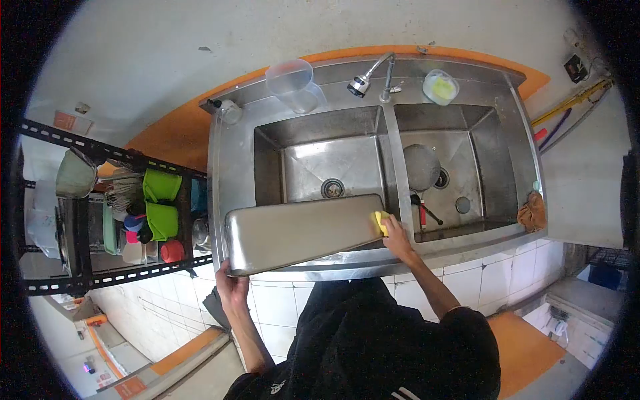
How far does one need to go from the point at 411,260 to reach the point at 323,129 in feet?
2.186

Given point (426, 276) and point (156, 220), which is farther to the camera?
point (156, 220)

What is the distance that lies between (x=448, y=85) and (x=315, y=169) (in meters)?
0.727

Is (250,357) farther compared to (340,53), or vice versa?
(340,53)

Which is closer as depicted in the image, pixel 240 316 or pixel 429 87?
pixel 240 316

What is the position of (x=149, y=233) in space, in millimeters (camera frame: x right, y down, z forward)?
(-628, 115, 524)

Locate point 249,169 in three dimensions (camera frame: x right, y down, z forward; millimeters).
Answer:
(-282, -119, 727)

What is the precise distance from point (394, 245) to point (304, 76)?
2.111ft

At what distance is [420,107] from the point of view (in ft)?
2.865

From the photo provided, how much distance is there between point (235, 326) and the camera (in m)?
0.331

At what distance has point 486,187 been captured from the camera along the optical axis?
0.790 metres

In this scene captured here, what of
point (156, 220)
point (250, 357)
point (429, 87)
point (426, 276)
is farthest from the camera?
point (429, 87)

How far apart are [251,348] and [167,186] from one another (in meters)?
0.651

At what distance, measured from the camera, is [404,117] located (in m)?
0.884

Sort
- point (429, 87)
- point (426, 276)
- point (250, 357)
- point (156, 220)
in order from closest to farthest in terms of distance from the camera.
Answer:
point (250, 357)
point (426, 276)
point (156, 220)
point (429, 87)

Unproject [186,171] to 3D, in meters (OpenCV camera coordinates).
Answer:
(-0.560, -0.120, 0.688)

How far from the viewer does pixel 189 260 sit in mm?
638

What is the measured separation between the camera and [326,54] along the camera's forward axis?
550 mm

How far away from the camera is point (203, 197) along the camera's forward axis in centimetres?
73.4

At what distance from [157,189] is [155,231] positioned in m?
0.162

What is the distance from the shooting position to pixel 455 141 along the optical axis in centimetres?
87.4

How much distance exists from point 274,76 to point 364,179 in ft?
1.978

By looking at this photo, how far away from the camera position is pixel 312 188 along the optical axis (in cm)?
100.9
